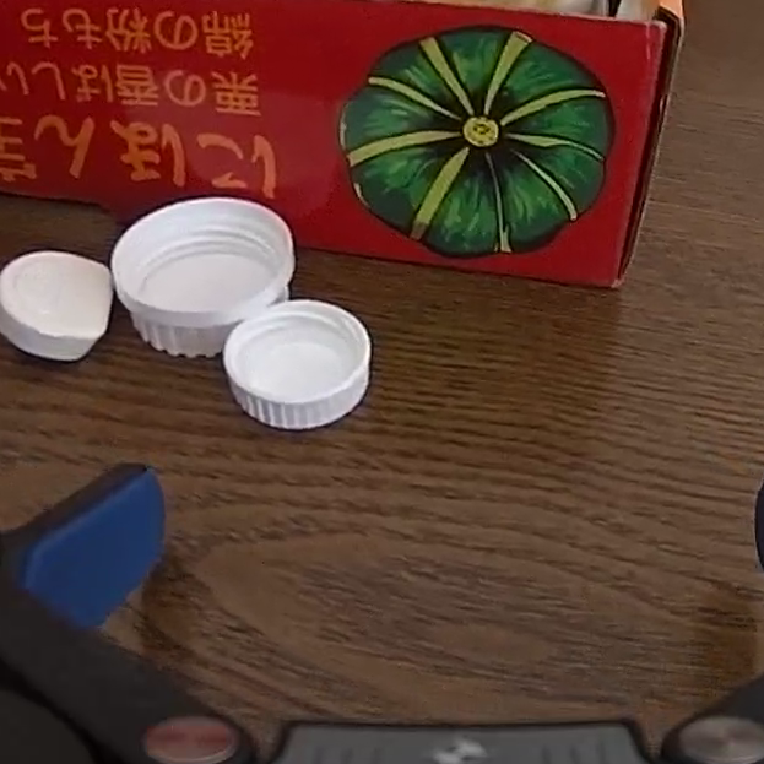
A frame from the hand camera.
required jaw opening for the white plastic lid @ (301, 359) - 0.029 meters
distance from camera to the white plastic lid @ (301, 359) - 0.182 meters
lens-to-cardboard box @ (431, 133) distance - 0.195 meters
